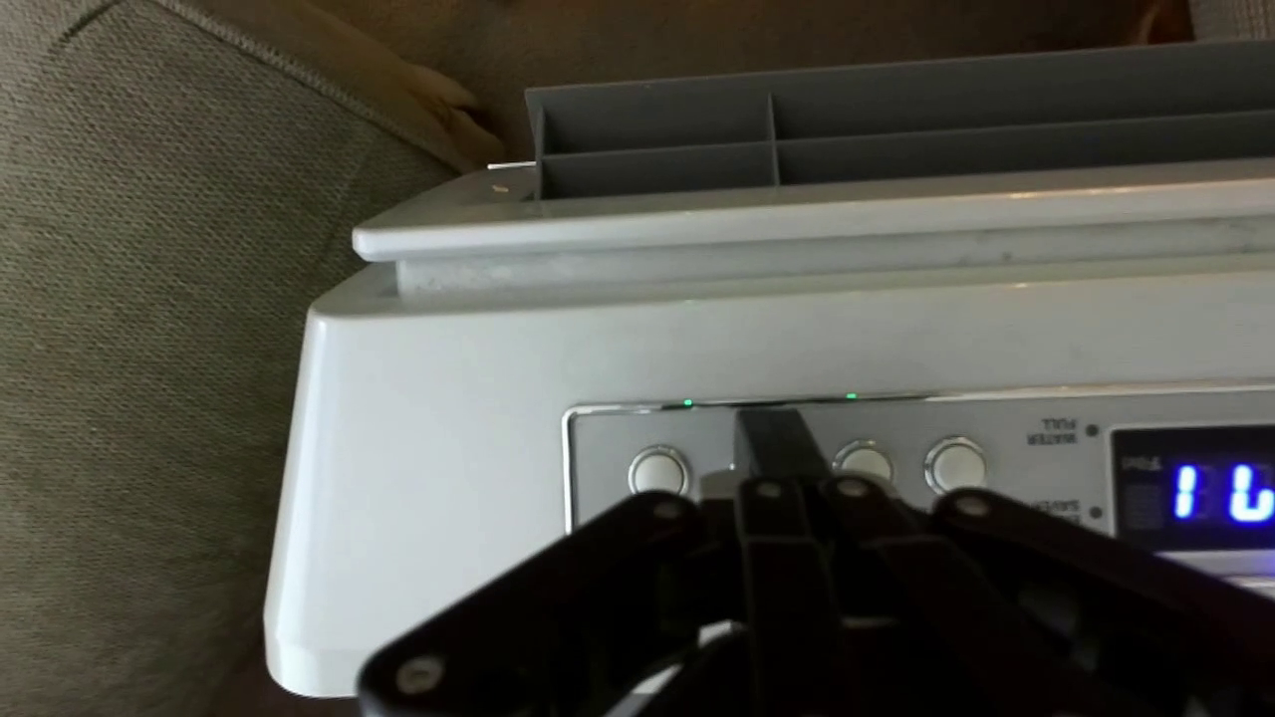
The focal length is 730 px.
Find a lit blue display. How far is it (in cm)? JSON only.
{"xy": [1210, 488], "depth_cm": 17.5}
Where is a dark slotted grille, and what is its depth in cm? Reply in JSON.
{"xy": [895, 124], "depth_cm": 24.1}
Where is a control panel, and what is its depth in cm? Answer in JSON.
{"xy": [1006, 418], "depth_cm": 17.9}
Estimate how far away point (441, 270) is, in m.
0.206
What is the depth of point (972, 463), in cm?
17.8
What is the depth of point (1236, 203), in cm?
17.6
